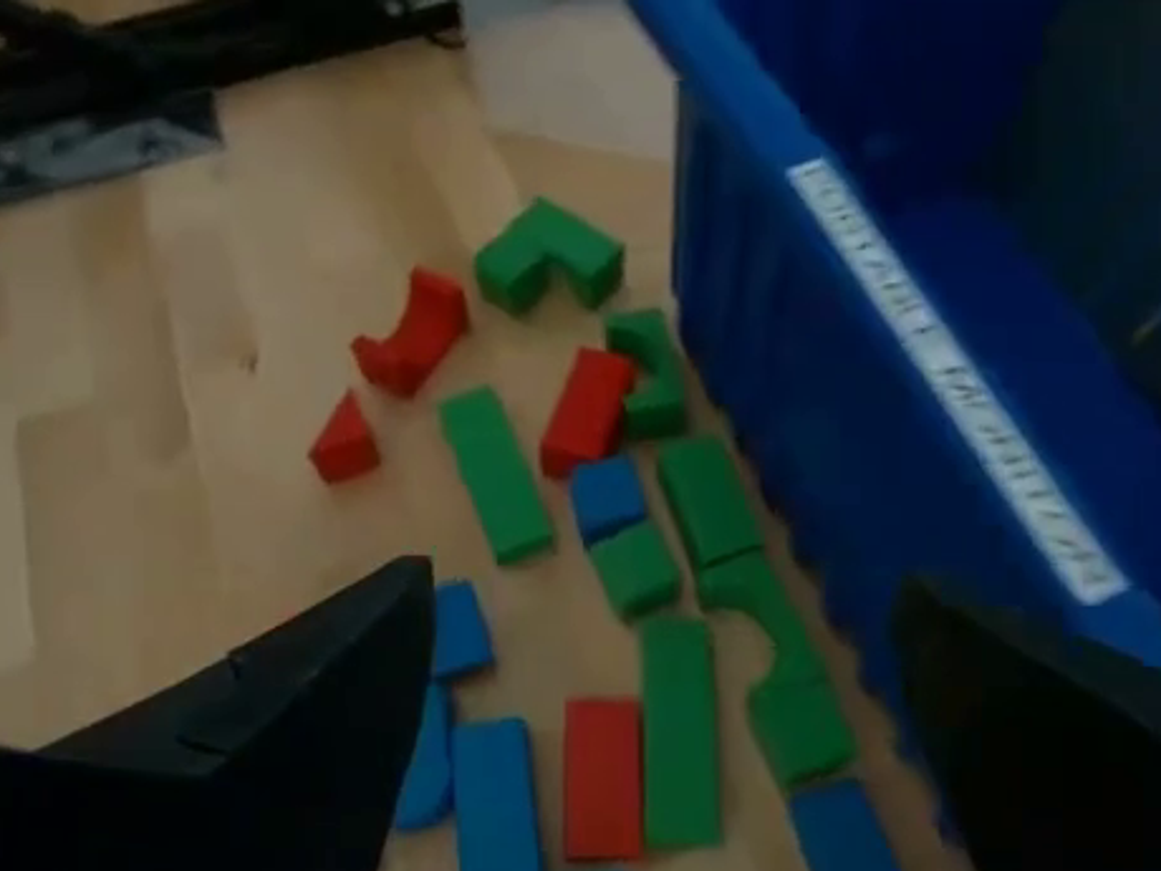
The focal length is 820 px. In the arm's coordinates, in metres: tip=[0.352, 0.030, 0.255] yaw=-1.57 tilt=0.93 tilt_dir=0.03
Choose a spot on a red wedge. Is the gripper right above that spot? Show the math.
Red wedge: pixel (344, 443)
Where the gripper would land: (634, 845)
Offset right in the picture ≈ -0.133 m
Offset up in the picture ≈ 0.170 m
Picture right, in the arm's axes = (cos(yaw), sin(yaw)) = (cos(-1.57), sin(-1.57)) = (0.001, -1.000)
Picture up, in the arm's axes = (-sin(yaw), cos(yaw)) = (1.000, 0.001)
Move = offset right * picture right + offset up * picture up = -0.133 * (0.001, -1.000) + 0.170 * (1.000, 0.001) = (0.170, 0.133) m
Goal = tip + move = (0.352, 0.030) + (0.170, 0.133) = (0.522, 0.163) m
Distance to move = sqrt(0.170^2 + 0.133^2) = 0.216 m
Lined up (within 0.02 m)? 0.216 >= 0.02, so no
